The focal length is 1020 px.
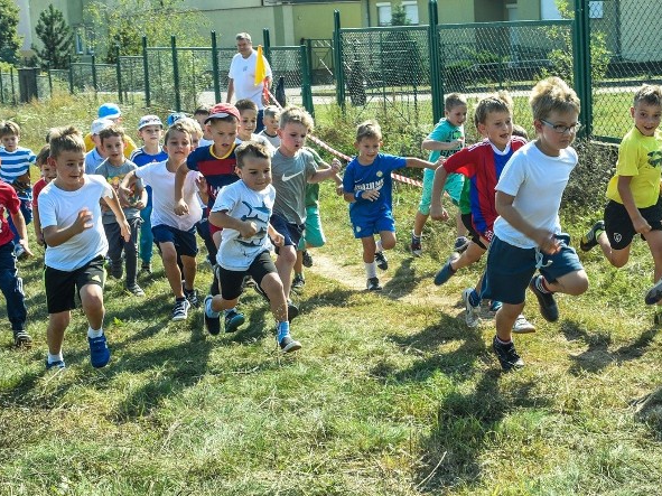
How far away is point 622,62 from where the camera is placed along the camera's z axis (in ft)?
38.0

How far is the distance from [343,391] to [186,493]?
1561mm

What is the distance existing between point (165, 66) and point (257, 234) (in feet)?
59.8

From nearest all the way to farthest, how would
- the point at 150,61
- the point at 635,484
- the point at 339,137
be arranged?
the point at 635,484 → the point at 339,137 → the point at 150,61

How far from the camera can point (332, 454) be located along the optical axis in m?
5.07

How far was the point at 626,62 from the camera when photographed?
455 inches

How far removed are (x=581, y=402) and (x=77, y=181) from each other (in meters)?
3.51

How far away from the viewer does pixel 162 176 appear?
28.1 ft

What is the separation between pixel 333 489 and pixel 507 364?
1.95 meters

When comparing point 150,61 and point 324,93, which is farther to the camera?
point 150,61

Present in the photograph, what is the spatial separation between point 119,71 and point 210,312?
69.9 ft

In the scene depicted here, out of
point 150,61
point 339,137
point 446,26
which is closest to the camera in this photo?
point 446,26

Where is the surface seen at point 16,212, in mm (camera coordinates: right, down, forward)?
(-2408, -274, 7758)

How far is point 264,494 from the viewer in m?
4.64

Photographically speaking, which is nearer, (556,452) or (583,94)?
(556,452)

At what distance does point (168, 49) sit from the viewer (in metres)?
23.9

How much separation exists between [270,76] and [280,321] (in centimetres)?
909

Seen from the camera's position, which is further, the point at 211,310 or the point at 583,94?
the point at 583,94

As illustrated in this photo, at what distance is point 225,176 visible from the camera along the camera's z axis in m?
8.21

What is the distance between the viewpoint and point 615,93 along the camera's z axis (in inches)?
446

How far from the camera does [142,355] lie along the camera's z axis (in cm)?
716

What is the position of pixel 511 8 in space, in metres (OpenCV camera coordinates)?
(7.78, -10.35, 43.88)

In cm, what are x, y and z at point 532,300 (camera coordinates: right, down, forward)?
(160, 42, 806)
